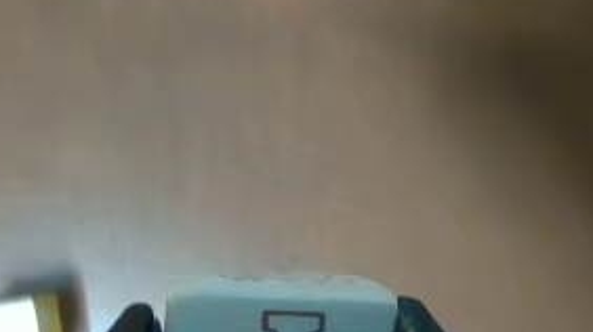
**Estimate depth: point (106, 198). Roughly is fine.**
31 cm

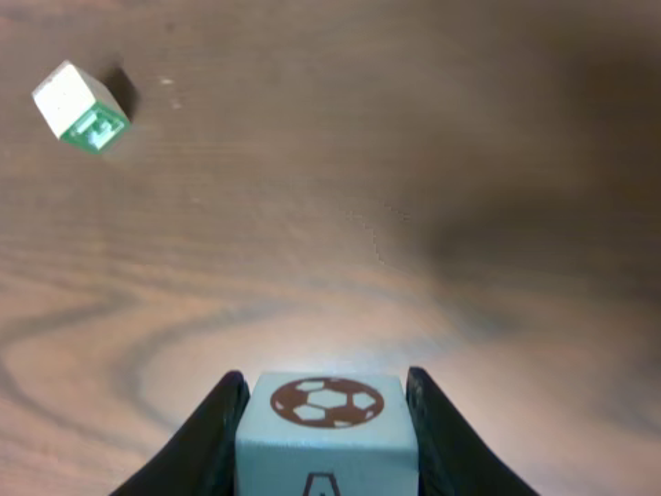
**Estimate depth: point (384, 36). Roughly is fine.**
23 cm

